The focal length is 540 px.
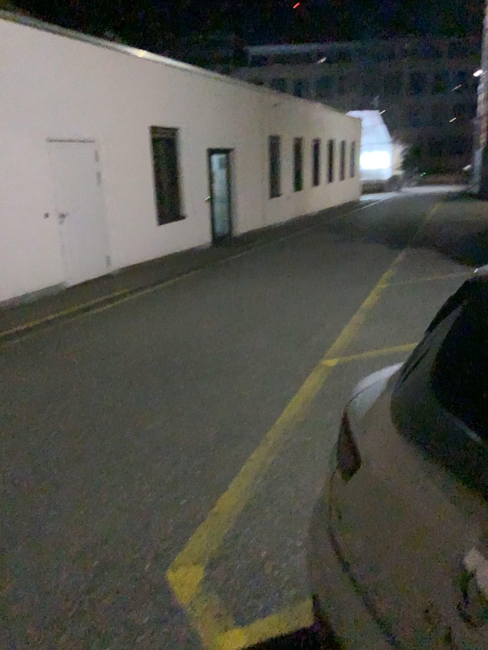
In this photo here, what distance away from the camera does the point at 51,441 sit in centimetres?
336

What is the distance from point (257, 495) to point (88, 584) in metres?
0.91

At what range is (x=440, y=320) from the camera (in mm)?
1320

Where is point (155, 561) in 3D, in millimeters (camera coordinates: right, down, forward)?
(-368, 1019, 2273)

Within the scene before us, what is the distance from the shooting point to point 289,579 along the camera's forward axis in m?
2.13

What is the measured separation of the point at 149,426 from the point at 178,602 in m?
1.58

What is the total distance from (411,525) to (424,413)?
26 centimetres

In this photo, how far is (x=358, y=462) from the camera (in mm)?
1190

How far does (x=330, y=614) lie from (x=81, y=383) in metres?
3.53

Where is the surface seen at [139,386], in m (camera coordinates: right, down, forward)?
(-0.82, 0.54, 4.30)

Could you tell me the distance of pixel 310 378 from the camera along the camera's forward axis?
4336 mm

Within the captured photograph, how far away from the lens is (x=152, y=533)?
2451mm

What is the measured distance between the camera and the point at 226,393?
4090 mm

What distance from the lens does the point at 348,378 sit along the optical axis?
167 inches

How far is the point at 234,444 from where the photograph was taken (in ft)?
10.7

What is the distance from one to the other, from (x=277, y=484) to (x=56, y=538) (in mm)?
1093

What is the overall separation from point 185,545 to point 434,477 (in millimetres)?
1645

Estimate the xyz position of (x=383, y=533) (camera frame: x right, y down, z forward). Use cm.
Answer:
(28, 42, 106)
